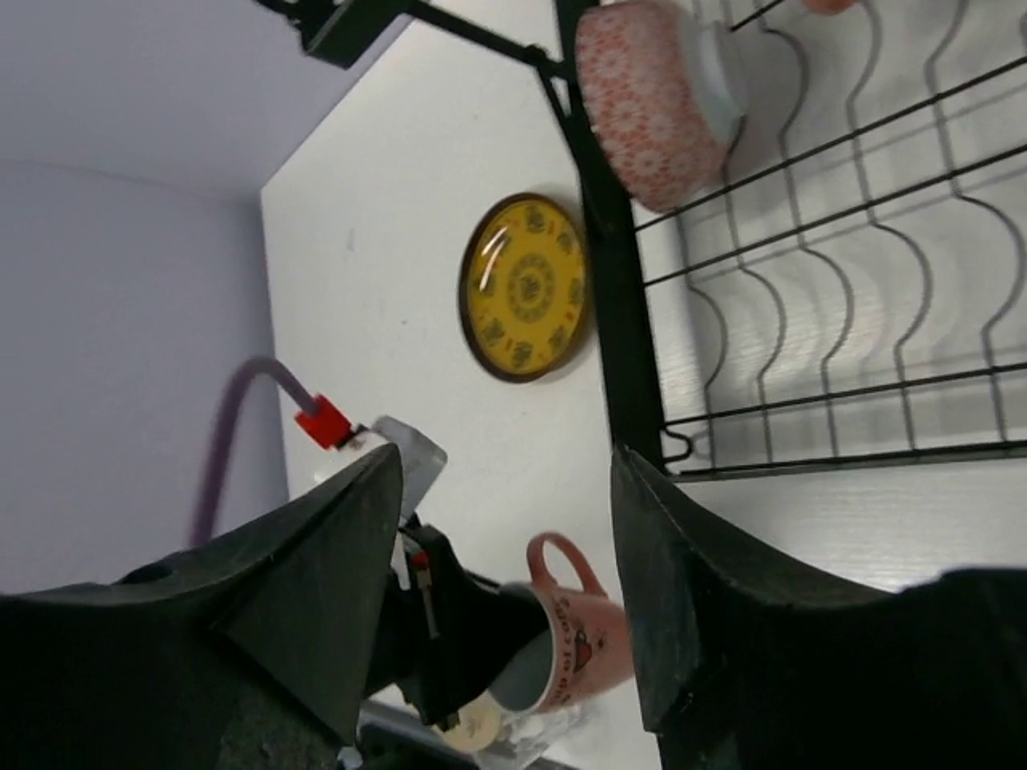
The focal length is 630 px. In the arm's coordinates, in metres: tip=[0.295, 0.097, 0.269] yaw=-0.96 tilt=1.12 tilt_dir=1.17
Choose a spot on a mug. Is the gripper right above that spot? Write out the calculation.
Mug: at (580, 658)
Going straight down, the gripper lands at: (891, 417)
Gap right in the picture ≈ -0.118 m
Gap up in the picture ≈ -0.131 m
Picture right, in the arm's axes = (cos(yaw), sin(yaw)) = (cos(-0.96), sin(-0.96)) = (0.574, -0.819)
Picture up, in the arm's axes = (-sin(yaw), cos(yaw)) = (0.819, 0.574)
Move = gap right × picture right + gap up × picture up = -0.118 × (0.574, -0.819) + (-0.131) × (0.819, 0.574) = (-0.175, 0.021) m
Goal = tip + move = (0.295, 0.097) + (-0.175, 0.021) = (0.120, 0.118) m
Length of the move = √((-0.175)² + 0.021²) = 0.176 m
Lined up (within 0.02 m)? 0.176 ≥ 0.02, so no
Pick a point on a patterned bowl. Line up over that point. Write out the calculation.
Patterned bowl: at (658, 72)
Going straight down, the gripper lands at: (891, 417)
Gap right in the picture ≈ -0.068 m
Gap up in the picture ≈ 0.166 m
Picture right, in the arm's axes = (cos(yaw), sin(yaw)) = (cos(-0.96), sin(-0.96)) = (0.574, -0.819)
Picture up, in the arm's axes = (-sin(yaw), cos(yaw)) = (0.819, 0.574)
Move = gap right × picture right + gap up × picture up = -0.068 × (0.574, -0.819) + 0.166 × (0.819, 0.574) = (0.097, 0.151) m
Goal = tip + move = (0.295, 0.097) + (0.097, 0.151) = (0.392, 0.248) m
Length of the move = √(0.097² + 0.151²) = 0.179 m
Already lined up (within 0.02 m)? 0.179 ≥ 0.02, so no
